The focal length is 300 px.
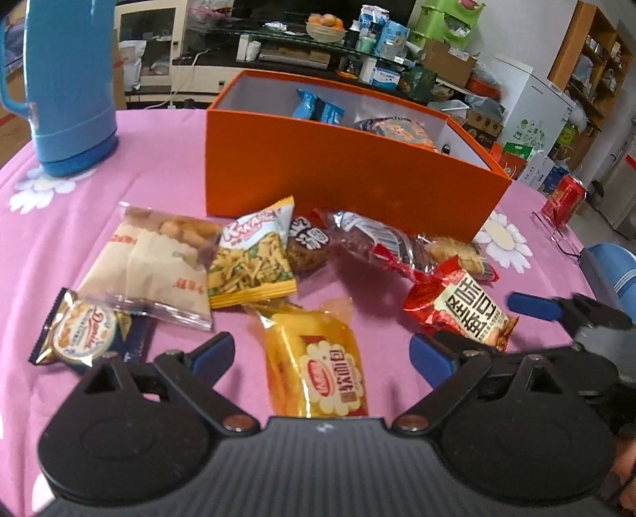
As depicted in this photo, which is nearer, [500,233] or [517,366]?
[517,366]

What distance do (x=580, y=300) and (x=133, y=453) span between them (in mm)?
288

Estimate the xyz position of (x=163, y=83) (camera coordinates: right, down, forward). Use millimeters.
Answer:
(-902, -995, 1211)

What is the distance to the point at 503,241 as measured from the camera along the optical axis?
0.364 m

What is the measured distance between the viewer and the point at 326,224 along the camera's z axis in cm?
23.4

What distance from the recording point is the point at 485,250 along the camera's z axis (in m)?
0.333

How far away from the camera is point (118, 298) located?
0.151m

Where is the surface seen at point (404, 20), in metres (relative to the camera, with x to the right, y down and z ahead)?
(0.437, -1.397, 1.224)

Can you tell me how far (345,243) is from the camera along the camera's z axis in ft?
0.662

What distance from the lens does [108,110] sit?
248 mm

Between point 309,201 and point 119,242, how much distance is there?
6.17 inches

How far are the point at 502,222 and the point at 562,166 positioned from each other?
2.184 metres

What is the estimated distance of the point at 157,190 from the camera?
0.856ft

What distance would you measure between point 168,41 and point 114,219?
1.595m

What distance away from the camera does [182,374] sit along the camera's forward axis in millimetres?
78

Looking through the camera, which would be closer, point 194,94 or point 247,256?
point 247,256

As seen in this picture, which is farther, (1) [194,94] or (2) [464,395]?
(1) [194,94]

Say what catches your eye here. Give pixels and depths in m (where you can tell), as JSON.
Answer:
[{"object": "orange box", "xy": [350, 174], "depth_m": 0.233}, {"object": "Danish cookie packet", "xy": [78, 332], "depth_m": 0.131}, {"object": "green-and-yellow noodle snack packet", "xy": [254, 259], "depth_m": 0.192}, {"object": "pink flowered table", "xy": [60, 255]}, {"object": "blue packet", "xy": [316, 105], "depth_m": 0.303}, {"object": "clear-and-cream biscuit bag", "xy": [158, 262]}]
